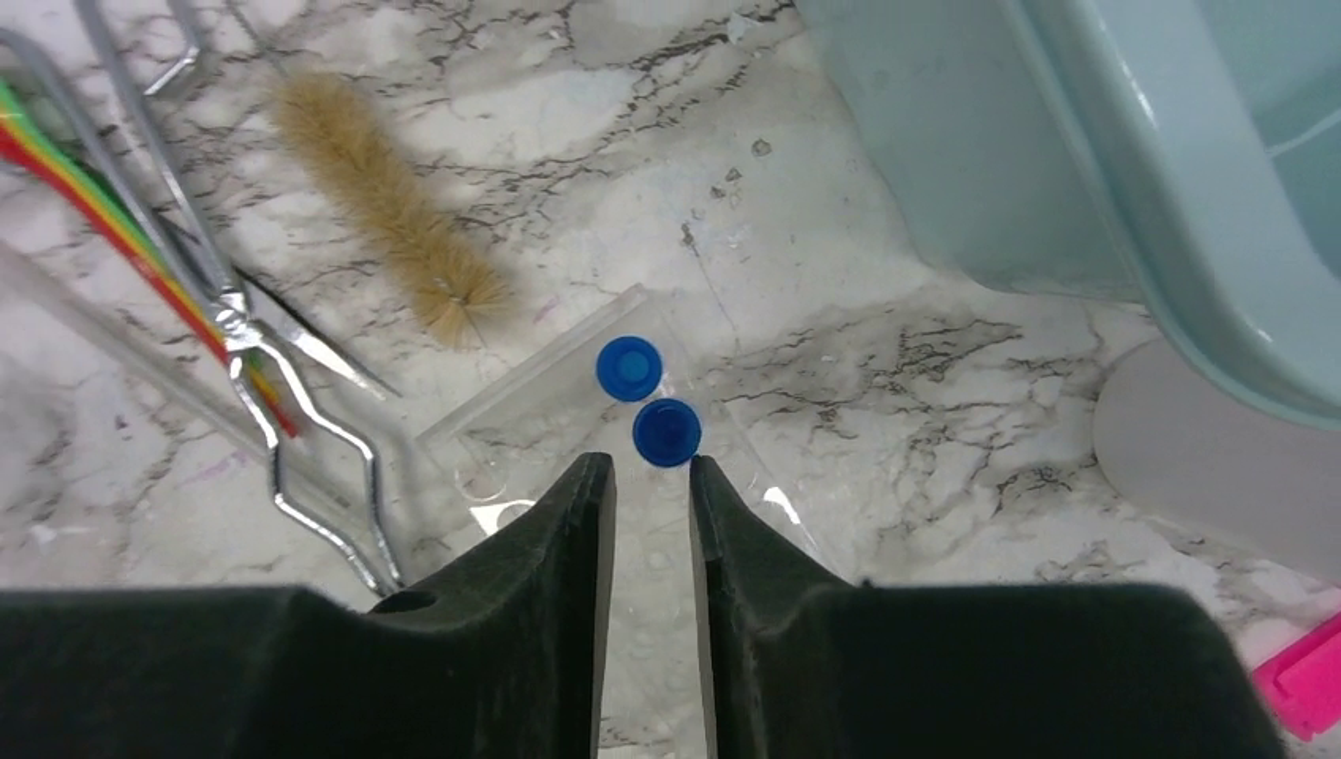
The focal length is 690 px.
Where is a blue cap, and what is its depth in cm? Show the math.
Location: (668, 430)
Edge pixels: (633, 433), (701, 433)
Size in the image = 701 - 633 = 68 px
Real size ≈ 1.3 cm
Distance = focal length * real size / size in the image = 690 * 1.3 / 68 = 13.2 cm
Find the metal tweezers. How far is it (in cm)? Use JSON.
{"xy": [203, 269], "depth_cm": 21.3}
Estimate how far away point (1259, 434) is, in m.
0.163
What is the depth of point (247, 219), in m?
0.214
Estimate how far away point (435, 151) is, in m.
0.213
